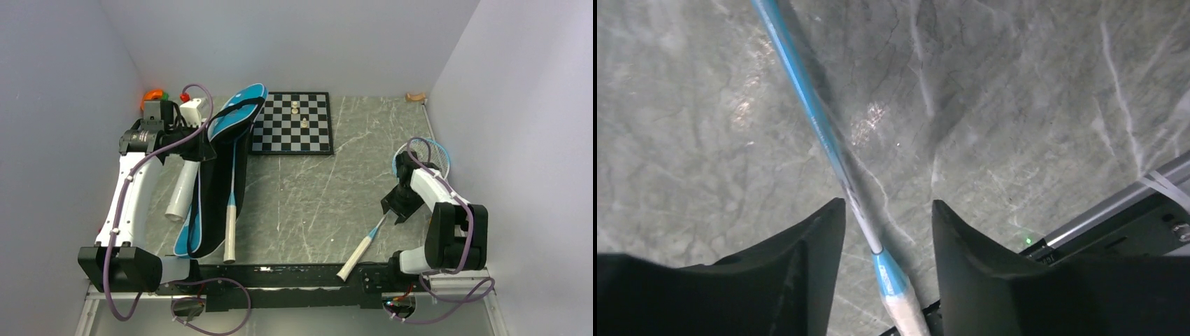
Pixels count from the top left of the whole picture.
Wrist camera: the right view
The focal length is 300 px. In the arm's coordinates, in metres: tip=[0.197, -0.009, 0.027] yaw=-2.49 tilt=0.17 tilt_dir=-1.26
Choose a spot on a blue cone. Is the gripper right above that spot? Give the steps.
Blue cone: at (890, 273)
Where the gripper would land: (886, 173)
Error right in the picture ≈ 0.000 m
Error up in the picture ≈ -0.076 m
Picture right, in the arm's axes = (cos(yaw), sin(yaw)) = (cos(-2.49), sin(-2.49)) = (-0.795, -0.606)
Picture up, in the arm's axes = (-sin(yaw), cos(yaw)) = (0.606, -0.795)
Move = error right * picture right + error up * picture up = 0.000 * (-0.795, -0.606) + (-0.076) * (0.606, -0.795) = (-0.046, 0.060) m
Target = tip + move = (0.197, -0.009) + (-0.046, 0.060) = (0.151, 0.051) m
Distance to move = sqrt((-0.046)^2 + 0.060^2) = 0.076 m
Lined up (within 0.02 m)? 0.076 >= 0.02, so no
